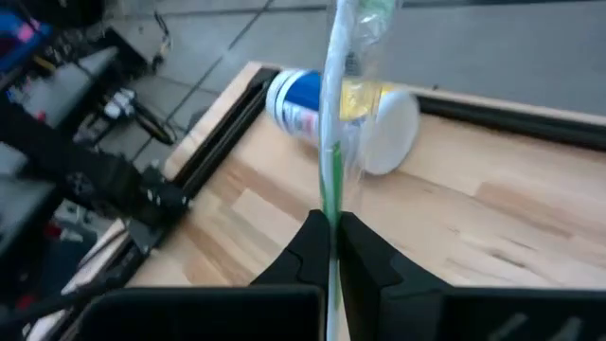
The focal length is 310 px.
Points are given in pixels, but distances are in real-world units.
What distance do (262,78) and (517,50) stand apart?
1.426 metres

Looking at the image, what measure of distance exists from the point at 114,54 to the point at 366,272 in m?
1.116

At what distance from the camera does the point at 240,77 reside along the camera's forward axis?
29.92 inches

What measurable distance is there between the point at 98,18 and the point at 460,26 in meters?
1.957

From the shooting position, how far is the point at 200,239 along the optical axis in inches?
20.81

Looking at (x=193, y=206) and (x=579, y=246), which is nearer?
(x=579, y=246)

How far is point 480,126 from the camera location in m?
0.394

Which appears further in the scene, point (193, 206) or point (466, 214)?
point (193, 206)

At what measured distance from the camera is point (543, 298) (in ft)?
0.113

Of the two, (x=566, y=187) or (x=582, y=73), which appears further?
(x=582, y=73)

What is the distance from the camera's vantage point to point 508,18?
5.255ft

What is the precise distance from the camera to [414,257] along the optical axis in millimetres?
349

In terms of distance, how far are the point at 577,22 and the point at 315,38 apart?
1.552 m

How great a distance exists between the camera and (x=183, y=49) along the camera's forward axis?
3.557 m

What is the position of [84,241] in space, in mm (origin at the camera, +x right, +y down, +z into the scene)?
(-915, 287, 1278)

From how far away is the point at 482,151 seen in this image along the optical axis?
376 millimetres

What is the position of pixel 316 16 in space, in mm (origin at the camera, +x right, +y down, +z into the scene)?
(107, -1291, 2549)
